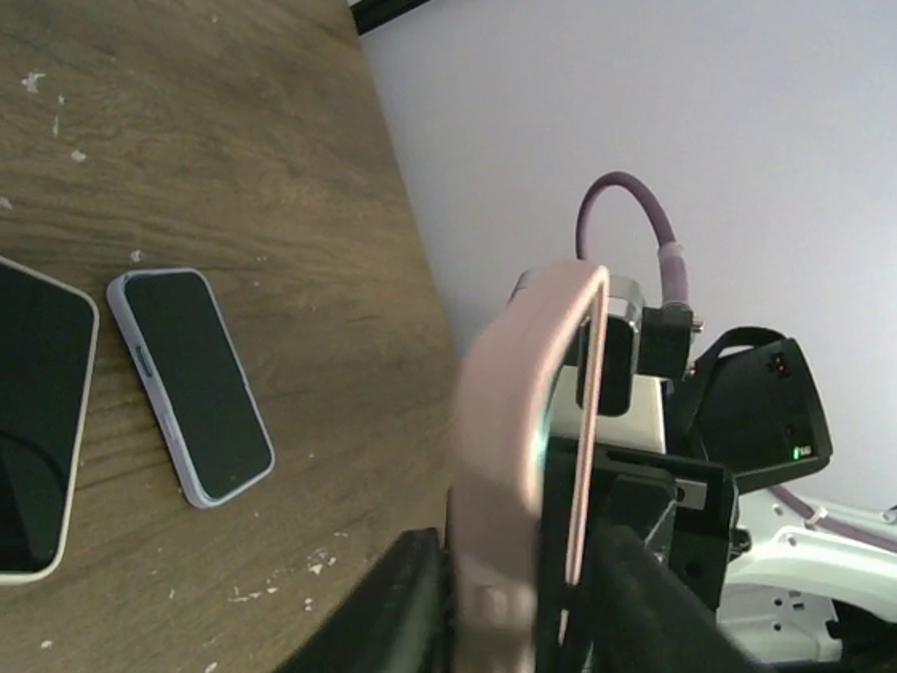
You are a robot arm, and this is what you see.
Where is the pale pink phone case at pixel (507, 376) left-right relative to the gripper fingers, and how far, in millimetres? left 1 millimeter
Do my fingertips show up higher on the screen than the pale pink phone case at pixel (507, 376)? no
